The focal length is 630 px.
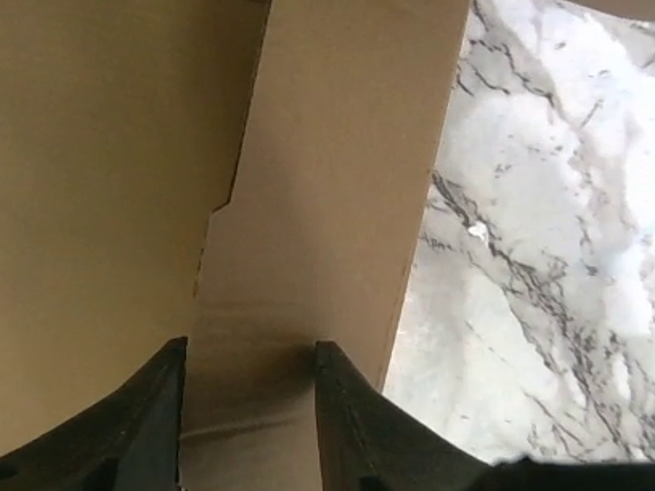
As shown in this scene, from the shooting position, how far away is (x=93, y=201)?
0.21 m

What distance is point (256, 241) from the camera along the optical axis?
0.430ft

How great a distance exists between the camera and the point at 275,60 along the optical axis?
0.12 metres

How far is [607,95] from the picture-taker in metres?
0.23

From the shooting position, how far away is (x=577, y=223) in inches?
9.26

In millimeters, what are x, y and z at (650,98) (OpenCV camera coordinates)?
(115, -52, 235)

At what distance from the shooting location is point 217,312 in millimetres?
129

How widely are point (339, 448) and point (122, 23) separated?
0.529 feet

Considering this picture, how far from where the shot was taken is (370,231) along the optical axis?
0.494ft

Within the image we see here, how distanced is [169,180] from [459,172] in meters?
0.10

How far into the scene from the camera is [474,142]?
228 mm

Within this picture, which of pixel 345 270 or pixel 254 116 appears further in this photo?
pixel 345 270

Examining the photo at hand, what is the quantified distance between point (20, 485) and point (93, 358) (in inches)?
6.11

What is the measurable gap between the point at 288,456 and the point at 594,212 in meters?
0.15

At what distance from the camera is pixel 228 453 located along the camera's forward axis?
0.450 ft

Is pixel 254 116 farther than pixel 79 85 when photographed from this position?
No

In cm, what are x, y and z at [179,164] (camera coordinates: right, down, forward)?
(-5.0, -2.7, 21.1)

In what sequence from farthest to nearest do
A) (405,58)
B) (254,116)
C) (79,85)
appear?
1. (79,85)
2. (405,58)
3. (254,116)

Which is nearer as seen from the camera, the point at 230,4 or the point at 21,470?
the point at 21,470

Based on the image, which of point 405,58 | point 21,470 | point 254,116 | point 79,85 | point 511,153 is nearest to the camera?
point 21,470

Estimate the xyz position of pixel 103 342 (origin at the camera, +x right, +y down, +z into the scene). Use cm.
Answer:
(-7.8, 3.4, 21.2)

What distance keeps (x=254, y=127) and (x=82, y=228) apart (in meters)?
0.11

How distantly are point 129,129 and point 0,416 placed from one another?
108 millimetres
